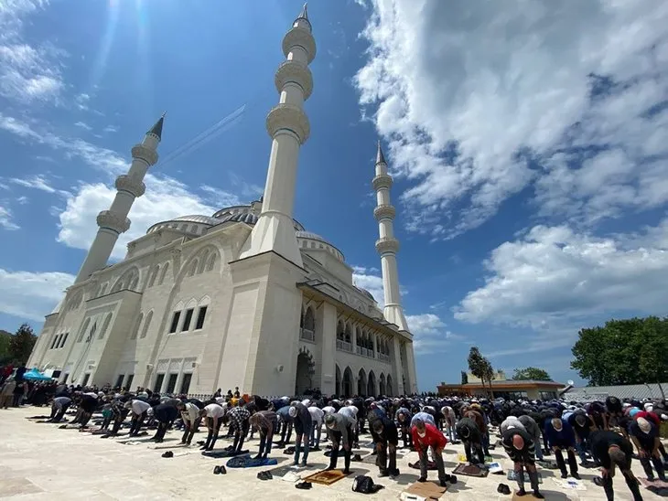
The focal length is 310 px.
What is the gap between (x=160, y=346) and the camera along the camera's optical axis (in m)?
20.4

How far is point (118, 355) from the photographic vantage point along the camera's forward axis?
22.9 m

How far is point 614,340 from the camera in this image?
39812 millimetres

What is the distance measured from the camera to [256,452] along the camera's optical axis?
828cm

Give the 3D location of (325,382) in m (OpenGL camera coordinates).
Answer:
(-0.54, -8.16, -19.38)

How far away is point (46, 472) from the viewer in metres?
5.66

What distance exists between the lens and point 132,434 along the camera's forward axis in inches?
391

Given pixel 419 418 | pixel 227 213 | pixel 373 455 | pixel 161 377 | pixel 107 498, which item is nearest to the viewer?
pixel 107 498

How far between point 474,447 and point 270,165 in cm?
2026

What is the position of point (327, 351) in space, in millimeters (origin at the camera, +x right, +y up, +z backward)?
(-439, -6469, -20094)

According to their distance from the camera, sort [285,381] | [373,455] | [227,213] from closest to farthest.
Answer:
1. [373,455]
2. [285,381]
3. [227,213]

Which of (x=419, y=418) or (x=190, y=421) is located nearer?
(x=419, y=418)

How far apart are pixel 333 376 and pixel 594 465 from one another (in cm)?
1465

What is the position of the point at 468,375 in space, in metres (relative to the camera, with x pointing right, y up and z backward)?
(26.65, -24.83, -62.44)

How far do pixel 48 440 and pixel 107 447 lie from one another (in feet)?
6.52

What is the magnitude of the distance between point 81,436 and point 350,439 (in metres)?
8.88

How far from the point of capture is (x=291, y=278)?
60.3 feet

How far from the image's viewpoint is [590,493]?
5.35m

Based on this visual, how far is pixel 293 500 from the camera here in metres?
4.77

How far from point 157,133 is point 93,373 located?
28.5 metres

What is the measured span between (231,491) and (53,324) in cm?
3932

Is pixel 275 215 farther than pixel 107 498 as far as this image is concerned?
Yes

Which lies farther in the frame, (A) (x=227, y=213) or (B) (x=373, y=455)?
(A) (x=227, y=213)
